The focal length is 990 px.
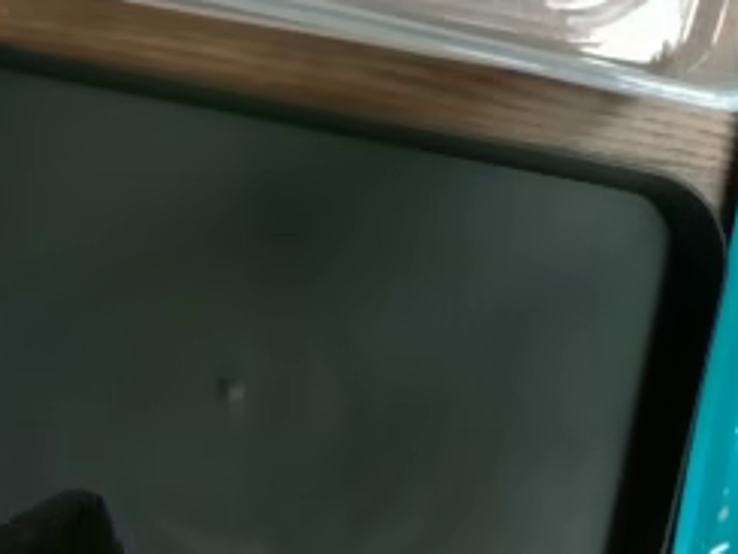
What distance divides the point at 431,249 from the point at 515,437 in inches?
2.58

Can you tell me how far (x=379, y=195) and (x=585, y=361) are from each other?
0.082m

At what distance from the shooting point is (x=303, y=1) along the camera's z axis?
298 mm

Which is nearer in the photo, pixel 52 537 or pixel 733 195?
pixel 52 537

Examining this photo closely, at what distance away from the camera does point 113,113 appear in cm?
31.6

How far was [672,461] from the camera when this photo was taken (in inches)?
11.56

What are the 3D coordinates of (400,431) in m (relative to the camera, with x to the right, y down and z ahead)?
(0.011, 0.048, 0.320)

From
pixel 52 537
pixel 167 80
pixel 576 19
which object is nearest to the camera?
pixel 52 537

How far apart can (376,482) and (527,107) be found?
5.03 inches

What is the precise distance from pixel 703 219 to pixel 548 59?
0.213ft

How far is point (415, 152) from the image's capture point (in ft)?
0.996

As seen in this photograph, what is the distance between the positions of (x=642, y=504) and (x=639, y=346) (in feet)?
0.165

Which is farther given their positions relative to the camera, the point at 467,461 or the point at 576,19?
the point at 467,461

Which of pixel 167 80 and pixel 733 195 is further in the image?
pixel 167 80

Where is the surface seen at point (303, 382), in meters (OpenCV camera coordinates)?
(-0.018, 0.033, 0.322)

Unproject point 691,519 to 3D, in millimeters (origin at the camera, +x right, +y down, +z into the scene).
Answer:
(101, 77, 302)

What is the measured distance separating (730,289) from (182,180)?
170mm

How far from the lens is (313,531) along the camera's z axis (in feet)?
1.085

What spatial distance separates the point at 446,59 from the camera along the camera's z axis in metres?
0.298

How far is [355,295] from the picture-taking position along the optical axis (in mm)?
315

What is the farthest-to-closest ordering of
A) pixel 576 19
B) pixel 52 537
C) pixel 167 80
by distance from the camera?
pixel 167 80 > pixel 576 19 > pixel 52 537

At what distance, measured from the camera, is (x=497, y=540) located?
0.322m

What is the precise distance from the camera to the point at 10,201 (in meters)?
0.326
